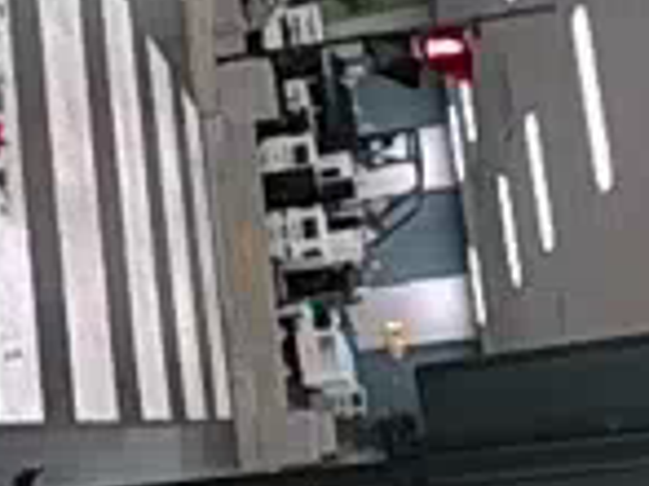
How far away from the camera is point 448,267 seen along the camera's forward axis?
11491mm

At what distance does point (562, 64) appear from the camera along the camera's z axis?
7.90m

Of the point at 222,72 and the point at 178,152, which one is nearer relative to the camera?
the point at 178,152

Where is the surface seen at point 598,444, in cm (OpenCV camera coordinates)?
(43.3, 32.8, 163.0)

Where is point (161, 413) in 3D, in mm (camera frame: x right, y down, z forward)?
(-809, 841, 4650)

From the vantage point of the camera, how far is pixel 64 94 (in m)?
3.77

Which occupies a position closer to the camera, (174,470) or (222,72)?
(174,470)

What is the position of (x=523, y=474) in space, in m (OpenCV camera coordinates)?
(0.322, 0.387, 1.648)

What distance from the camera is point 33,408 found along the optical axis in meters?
2.95

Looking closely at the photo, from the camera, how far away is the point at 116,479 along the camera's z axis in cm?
375.4

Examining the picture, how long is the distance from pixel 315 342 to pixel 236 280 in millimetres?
2282

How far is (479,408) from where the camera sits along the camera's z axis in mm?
1727

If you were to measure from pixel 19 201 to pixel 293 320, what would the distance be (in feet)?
21.69

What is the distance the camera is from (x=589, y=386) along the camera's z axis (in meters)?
1.73

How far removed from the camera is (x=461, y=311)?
11.44m

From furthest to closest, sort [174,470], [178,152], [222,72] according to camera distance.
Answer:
[222,72] → [178,152] → [174,470]

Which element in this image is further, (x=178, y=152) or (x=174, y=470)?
(x=178, y=152)

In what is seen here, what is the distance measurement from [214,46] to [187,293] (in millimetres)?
2417

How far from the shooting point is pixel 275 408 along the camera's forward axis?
765.7cm

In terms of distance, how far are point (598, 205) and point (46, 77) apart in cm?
465.3

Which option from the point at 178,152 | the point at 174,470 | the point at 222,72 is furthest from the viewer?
the point at 222,72

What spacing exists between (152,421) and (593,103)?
13.187 ft

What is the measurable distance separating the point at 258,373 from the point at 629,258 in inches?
108.52
